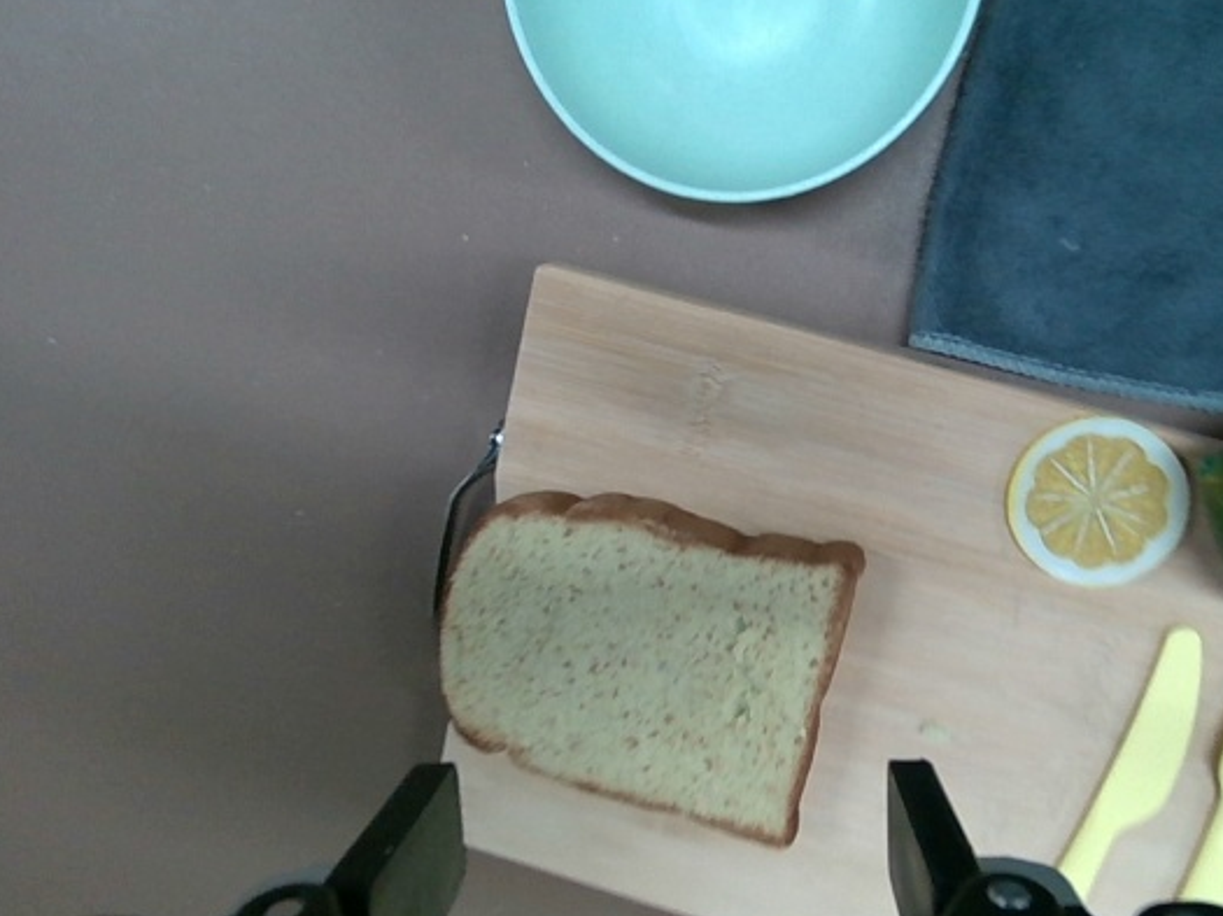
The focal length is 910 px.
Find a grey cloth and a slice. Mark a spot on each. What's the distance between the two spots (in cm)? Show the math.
Grey cloth: pixel (1186, 59), depth ≈ 27.6 cm
Slice: pixel (639, 649), depth ≈ 32.4 cm
Difference in the image plane ≈ 25.9 cm
Depth difference = 32.4 - 27.6 = 4.8 cm
Straight-line distance = sqrt(difference in the image plane^2 + depth difference^2) = sqrt(25.9^2 + 4.8^2) = 26.3 cm
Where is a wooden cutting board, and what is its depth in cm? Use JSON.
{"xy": [995, 672], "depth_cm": 32.1}
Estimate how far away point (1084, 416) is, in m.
0.30
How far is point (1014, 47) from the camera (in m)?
0.28
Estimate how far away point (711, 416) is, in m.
0.32
